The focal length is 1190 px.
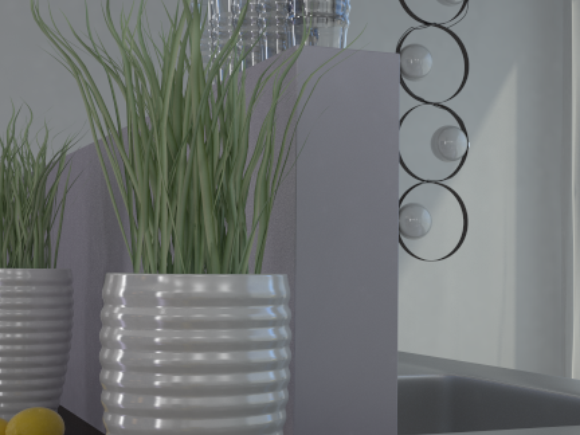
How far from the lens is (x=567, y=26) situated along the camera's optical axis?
5994 millimetres

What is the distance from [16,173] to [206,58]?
44cm

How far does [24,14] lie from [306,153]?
138 inches

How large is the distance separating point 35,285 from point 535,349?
4.63 metres

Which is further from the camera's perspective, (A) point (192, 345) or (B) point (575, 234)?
(B) point (575, 234)

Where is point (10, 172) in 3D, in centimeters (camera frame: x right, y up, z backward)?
(-39, 6, -171)

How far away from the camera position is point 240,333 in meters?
0.89

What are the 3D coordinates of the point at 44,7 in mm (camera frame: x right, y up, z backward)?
(-868, 748, -4372)

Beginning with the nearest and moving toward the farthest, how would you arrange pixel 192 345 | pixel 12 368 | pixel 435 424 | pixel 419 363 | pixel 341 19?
1. pixel 192 345
2. pixel 341 19
3. pixel 12 368
4. pixel 435 424
5. pixel 419 363

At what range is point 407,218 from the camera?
5.00 m

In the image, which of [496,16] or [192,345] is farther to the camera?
[496,16]

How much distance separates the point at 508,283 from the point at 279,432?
5150 mm

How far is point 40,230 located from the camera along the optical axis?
1.75 m

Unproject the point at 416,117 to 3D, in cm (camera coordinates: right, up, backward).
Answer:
(62, 49, -582)

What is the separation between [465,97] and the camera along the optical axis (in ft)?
19.4

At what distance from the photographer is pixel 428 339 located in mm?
5797

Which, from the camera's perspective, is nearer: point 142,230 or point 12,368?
point 142,230

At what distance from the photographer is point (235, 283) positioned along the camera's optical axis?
89cm

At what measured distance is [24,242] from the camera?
1733mm

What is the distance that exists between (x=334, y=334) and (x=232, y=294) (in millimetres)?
188

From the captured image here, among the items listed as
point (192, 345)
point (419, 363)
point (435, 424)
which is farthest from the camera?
point (419, 363)

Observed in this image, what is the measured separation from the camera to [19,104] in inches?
170

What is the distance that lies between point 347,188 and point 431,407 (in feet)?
3.96
